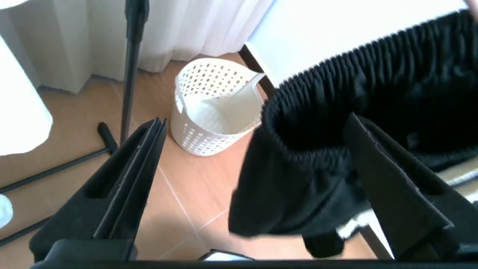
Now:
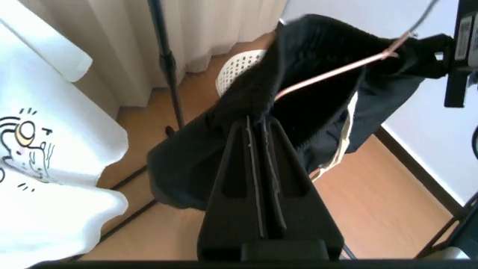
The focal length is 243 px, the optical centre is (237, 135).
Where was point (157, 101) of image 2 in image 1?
[95, 90]
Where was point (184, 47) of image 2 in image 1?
[144, 37]
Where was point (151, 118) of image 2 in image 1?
[82, 109]
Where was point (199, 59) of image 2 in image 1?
[157, 57]
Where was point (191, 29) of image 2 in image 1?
[158, 18]
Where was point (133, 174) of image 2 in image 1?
[39, 173]
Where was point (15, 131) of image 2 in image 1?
out of view
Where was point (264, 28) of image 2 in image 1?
[230, 47]
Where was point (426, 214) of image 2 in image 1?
[355, 254]
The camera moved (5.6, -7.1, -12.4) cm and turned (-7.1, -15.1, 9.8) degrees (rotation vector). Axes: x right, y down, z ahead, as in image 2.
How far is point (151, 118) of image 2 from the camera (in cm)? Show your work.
Match in image 1: (82, 109)
Lens distortion: small
Without the rotation = (82, 109) rotated by (7.1, 15.1, -9.8) degrees = (155, 102)
Shift in y = 102 − 118 = -16 px
Pixels from centre = 102 − 135 = -33 px
Depth = (focal length × move down − pixels from centre × move ahead) / shift = (243 × (-7.1) − (-33) × (-12.4)) / (-16) = (-1725.3 − 409.2) / (-16) = -2134.5 / (-16) = 133.4 cm
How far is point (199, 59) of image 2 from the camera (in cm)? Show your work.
Match in image 1: (157, 57)
Lens distortion: small
Without the rotation = (157, 57) rotated by (7.1, 15.1, -9.8) degrees = (207, 37)
Shift in y = 37 − 59 = -22 px
Pixels from centre = 37 − 135 = -98 px
Depth = (focal length × move down − pixels from centre × move ahead) / shift = (243 × (-7.1) − (-98) × (-12.4)) / (-22) = (-1725.3 − 1215.2) / (-22) = -2940.5 / (-22) = 133.7 cm
